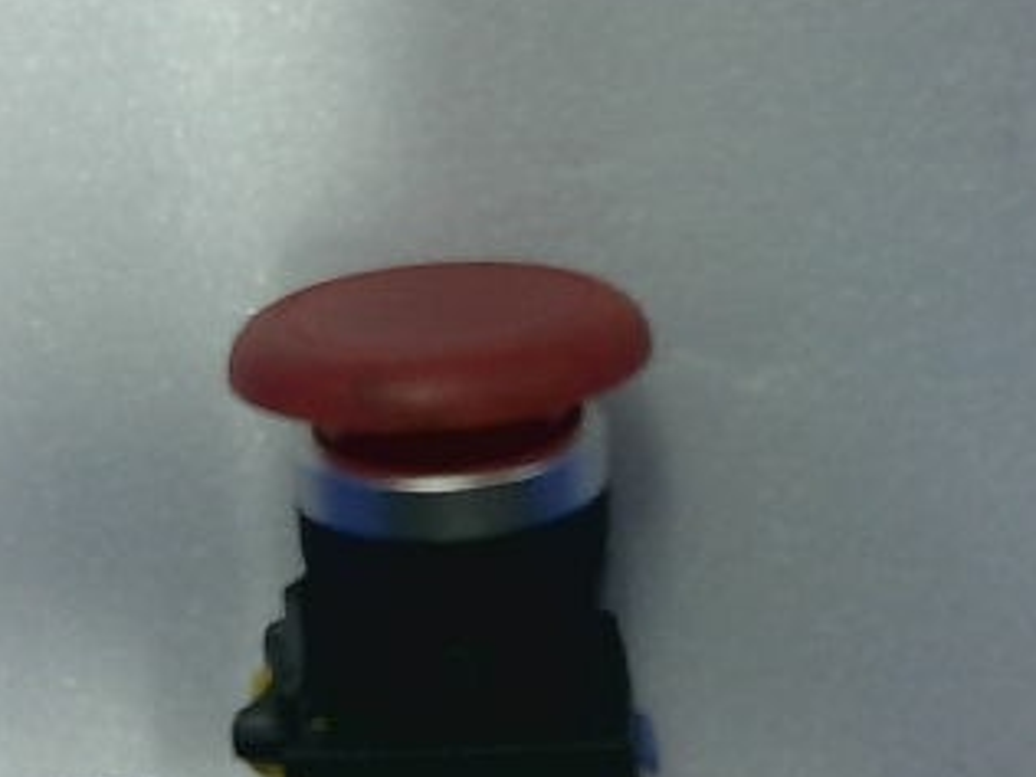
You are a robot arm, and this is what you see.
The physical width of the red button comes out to 3.6cm.
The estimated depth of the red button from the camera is 12.8cm.
